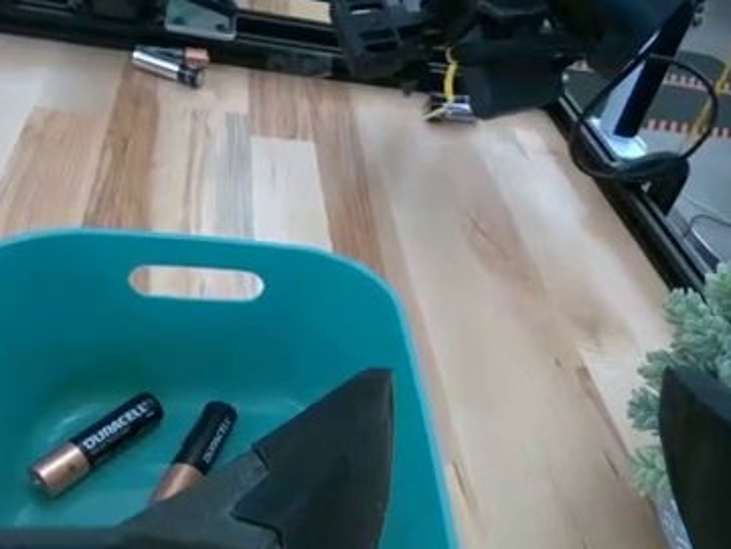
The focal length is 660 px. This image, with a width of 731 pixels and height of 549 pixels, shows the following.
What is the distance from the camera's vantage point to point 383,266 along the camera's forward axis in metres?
0.39

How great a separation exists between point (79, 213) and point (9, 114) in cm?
10.7

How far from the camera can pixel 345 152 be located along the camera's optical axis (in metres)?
0.48

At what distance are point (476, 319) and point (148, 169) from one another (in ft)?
0.71

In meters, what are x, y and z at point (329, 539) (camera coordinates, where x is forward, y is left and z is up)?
(0.075, 0.004, -0.030)

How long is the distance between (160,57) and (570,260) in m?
0.33

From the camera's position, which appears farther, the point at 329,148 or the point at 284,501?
the point at 329,148

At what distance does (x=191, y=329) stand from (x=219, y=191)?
16.1 cm

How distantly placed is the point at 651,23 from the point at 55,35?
0.42 metres

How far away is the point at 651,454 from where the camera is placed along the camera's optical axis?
23.4cm

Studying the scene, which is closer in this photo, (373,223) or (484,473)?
(484,473)

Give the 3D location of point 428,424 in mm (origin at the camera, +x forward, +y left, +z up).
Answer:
(202, -20, -46)

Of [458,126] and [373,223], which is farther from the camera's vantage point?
[458,126]

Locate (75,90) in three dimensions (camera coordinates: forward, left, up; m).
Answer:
(0.469, 0.190, 0.123)

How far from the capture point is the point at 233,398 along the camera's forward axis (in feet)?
0.94

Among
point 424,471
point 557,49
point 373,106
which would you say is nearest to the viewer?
point 424,471

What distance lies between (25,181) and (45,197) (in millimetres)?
18

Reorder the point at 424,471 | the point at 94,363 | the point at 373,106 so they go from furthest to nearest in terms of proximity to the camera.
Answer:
the point at 373,106 → the point at 94,363 → the point at 424,471

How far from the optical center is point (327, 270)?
0.26 meters

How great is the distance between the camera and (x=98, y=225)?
1.224ft

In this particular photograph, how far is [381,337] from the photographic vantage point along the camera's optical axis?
0.25 m

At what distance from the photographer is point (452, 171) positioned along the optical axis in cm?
48.7

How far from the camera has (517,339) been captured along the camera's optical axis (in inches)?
14.13
